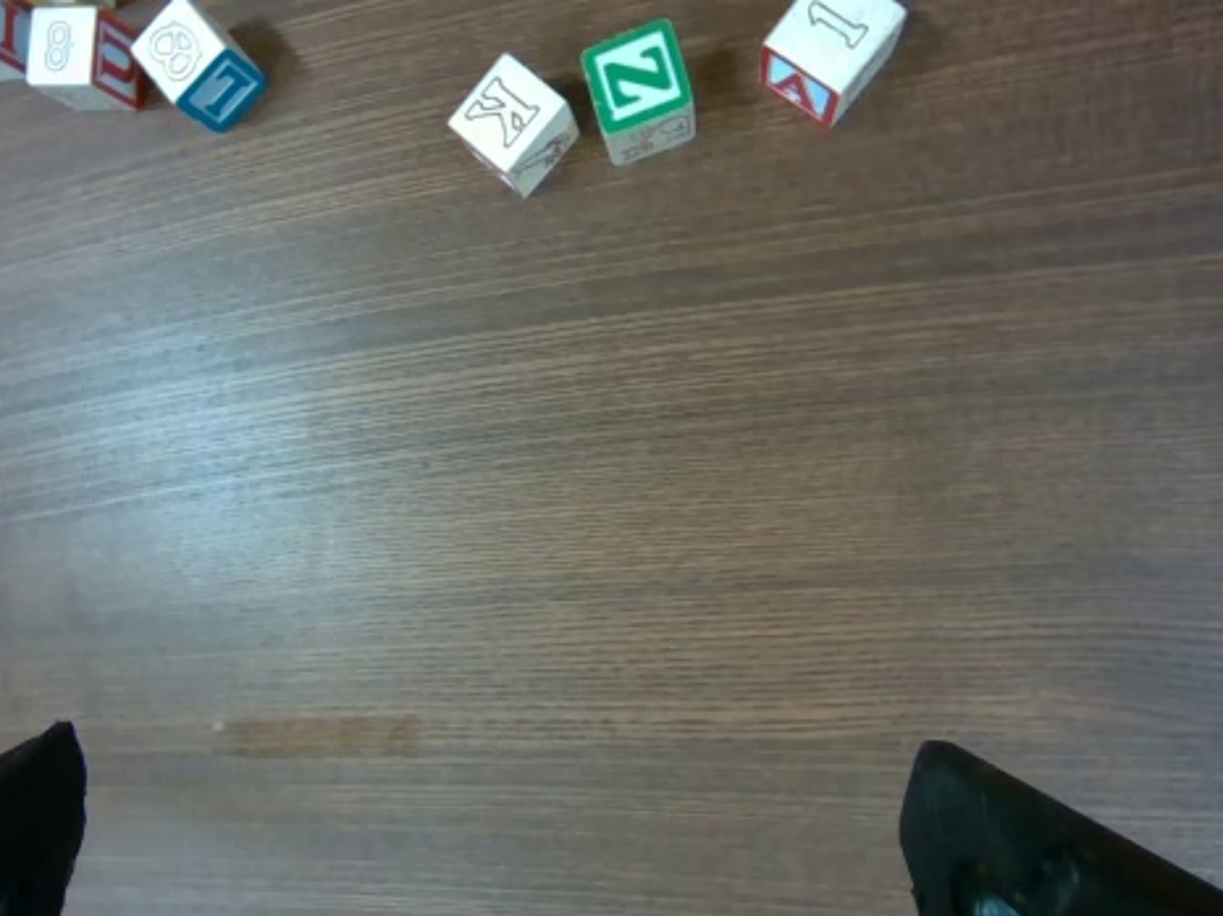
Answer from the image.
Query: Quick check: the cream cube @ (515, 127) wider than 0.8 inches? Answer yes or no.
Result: yes
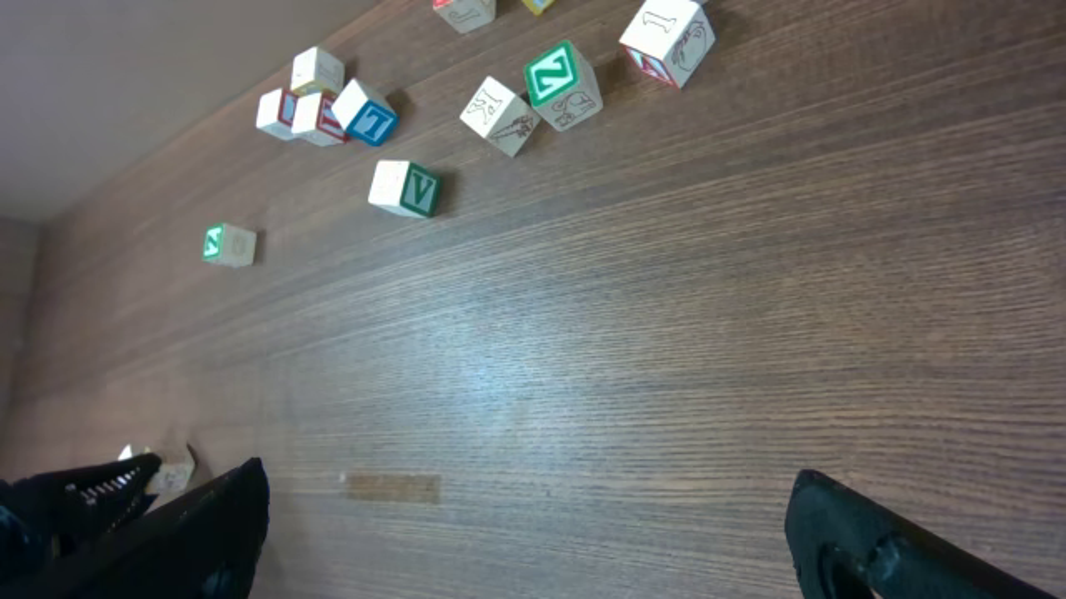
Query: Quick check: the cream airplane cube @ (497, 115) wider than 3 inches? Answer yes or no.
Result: no
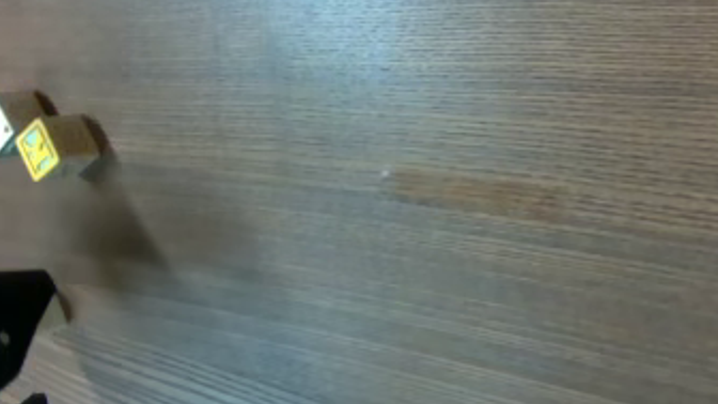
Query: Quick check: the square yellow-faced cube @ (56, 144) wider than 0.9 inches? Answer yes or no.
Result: yes
